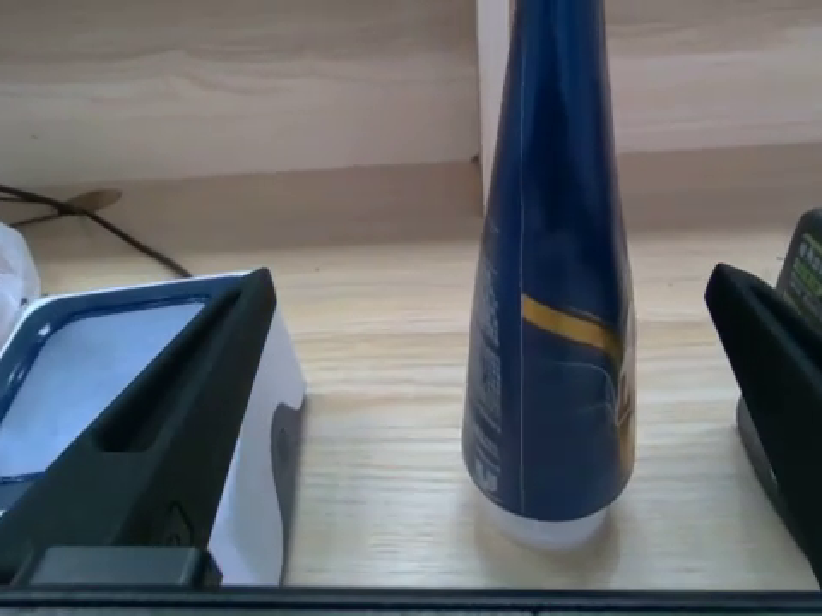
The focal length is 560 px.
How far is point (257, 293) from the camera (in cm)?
11.0
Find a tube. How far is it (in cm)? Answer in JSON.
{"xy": [550, 293], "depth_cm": 11.7}
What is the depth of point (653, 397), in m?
0.247
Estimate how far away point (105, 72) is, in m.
0.445
